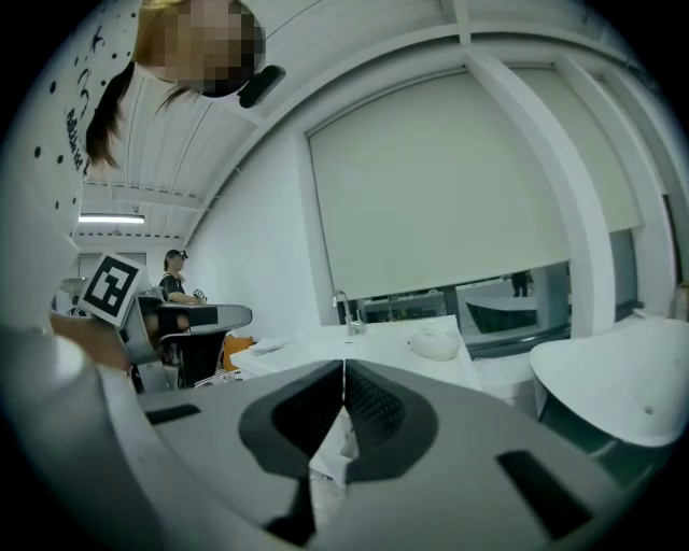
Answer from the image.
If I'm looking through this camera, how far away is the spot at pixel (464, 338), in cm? 110.4
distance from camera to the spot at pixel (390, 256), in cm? 96.7
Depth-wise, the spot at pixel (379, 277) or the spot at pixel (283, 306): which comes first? spot at pixel (379, 277)
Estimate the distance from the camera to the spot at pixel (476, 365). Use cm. 76.2
